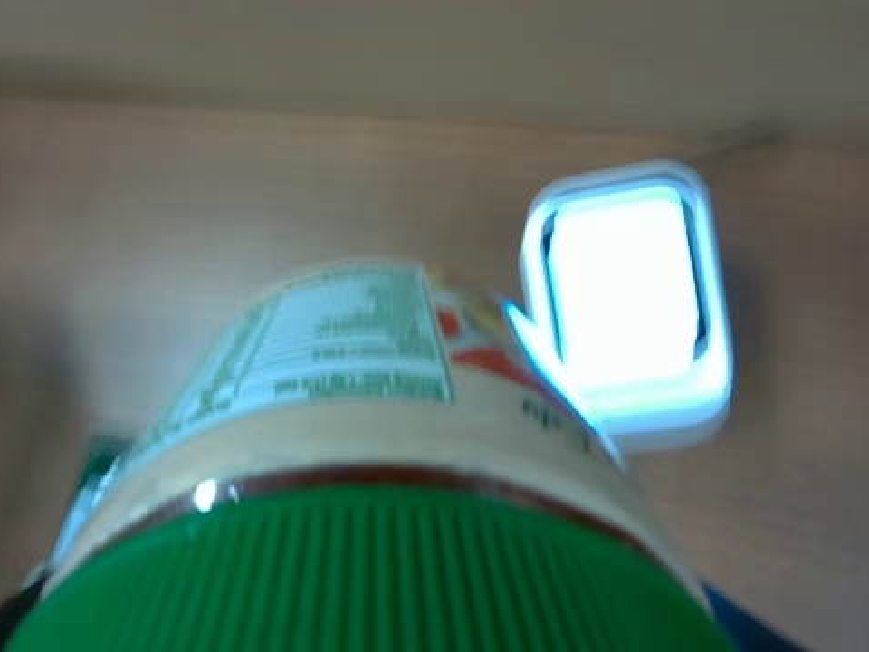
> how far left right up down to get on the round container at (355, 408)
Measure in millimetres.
2mm to the left, 34mm up
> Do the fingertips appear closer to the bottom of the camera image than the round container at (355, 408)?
yes
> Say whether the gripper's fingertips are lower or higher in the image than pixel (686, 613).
higher
